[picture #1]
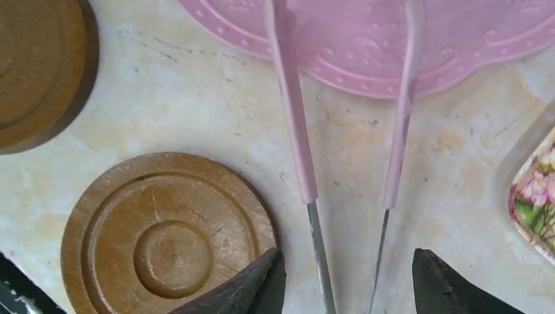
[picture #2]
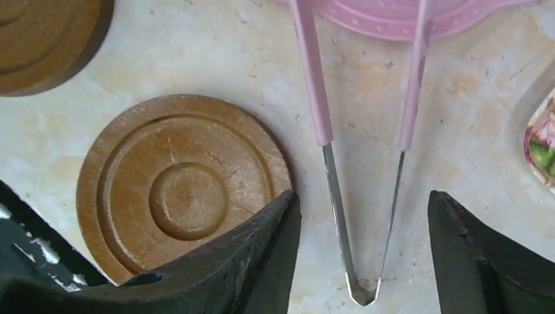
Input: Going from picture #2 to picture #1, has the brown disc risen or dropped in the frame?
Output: dropped
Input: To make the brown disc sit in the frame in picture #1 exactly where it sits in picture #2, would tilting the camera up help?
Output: no
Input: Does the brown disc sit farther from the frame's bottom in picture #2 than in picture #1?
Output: yes
